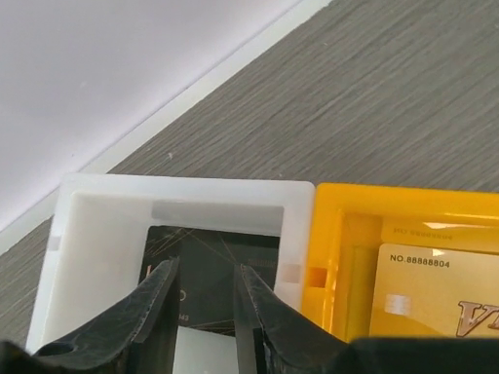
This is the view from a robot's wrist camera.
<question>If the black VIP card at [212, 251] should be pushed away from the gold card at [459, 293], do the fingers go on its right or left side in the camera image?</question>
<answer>Right.</answer>
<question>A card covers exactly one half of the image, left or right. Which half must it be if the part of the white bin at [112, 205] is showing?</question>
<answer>Right.</answer>
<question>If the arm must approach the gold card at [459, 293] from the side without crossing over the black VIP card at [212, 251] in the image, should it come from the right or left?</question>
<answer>Right.</answer>
